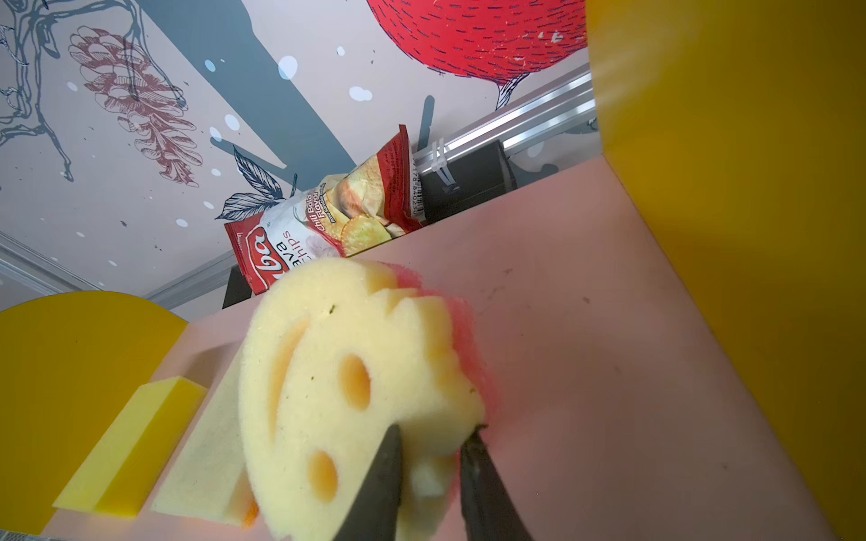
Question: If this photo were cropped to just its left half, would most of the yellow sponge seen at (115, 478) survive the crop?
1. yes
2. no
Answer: 1.

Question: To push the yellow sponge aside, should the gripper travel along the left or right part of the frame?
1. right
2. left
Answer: 2.

